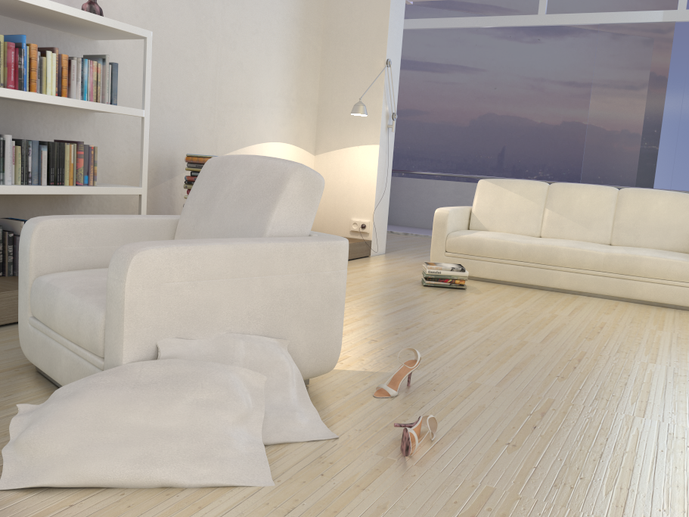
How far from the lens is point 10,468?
168 cm

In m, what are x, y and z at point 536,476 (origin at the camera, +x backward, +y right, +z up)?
(-1.92, 0.55, -0.63)

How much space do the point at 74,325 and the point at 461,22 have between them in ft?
24.9

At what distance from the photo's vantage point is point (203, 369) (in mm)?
1904

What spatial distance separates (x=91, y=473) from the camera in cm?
167

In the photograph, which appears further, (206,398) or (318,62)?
(318,62)

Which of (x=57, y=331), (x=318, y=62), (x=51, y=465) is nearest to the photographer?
(x=51, y=465)

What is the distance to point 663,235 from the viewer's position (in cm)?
536

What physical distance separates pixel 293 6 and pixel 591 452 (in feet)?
16.7

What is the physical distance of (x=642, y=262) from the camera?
4929 mm

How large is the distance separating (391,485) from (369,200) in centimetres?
489

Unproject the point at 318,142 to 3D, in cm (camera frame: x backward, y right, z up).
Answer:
(-675, -26, 116)

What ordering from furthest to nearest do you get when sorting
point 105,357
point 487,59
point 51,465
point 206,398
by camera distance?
point 487,59 → point 105,357 → point 206,398 → point 51,465

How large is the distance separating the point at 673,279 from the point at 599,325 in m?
1.16

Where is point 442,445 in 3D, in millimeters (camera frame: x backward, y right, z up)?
(-2095, 308, -585)

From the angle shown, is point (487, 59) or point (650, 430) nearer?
point (650, 430)

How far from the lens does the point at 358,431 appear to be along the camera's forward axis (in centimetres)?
216

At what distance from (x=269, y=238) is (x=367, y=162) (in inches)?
172

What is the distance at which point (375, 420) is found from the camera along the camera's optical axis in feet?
7.44

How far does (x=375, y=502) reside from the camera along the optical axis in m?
1.70

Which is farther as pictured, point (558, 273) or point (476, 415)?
point (558, 273)

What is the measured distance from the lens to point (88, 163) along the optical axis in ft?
12.5

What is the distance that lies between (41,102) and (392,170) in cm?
739
